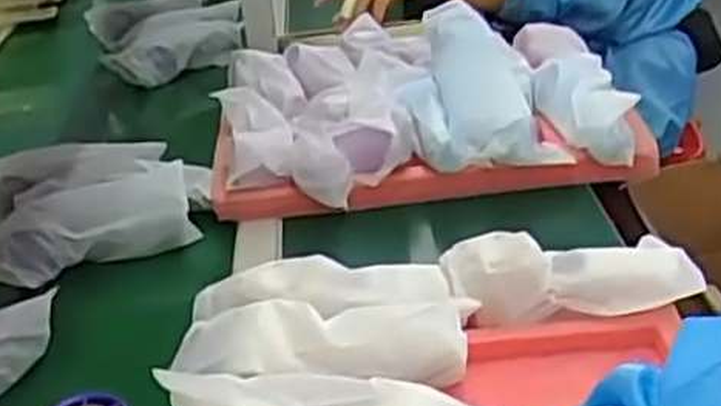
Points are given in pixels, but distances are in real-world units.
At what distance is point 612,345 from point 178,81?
2.771 ft

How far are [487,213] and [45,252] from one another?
406 mm

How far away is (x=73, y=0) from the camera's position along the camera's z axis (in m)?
1.827

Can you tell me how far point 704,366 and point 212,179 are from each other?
0.624m

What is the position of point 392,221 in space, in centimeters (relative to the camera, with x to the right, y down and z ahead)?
(3.1, 1.8, 89.8)

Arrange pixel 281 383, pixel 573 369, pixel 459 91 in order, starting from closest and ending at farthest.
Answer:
pixel 281 383, pixel 573 369, pixel 459 91

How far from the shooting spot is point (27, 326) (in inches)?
28.22

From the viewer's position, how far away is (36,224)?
0.837 metres

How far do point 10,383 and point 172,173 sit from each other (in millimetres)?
254

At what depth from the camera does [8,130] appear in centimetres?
170.9

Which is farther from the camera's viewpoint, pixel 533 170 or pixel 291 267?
pixel 533 170

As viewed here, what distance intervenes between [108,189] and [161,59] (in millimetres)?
457

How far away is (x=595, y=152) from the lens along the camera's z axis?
0.879 m

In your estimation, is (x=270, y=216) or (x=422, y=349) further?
(x=270, y=216)

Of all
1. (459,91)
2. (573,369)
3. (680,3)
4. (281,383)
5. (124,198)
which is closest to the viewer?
(281,383)

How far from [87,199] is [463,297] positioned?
15.22 inches

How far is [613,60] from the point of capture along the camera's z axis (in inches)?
58.17

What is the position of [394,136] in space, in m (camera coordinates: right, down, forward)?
(0.032, -0.061, 0.870)

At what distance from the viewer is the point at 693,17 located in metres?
1.520

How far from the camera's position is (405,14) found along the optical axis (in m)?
1.342

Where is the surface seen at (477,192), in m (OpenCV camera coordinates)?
(0.114, -0.011, 0.909)

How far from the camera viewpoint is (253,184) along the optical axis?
87.4 centimetres

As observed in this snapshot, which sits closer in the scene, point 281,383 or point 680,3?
point 281,383
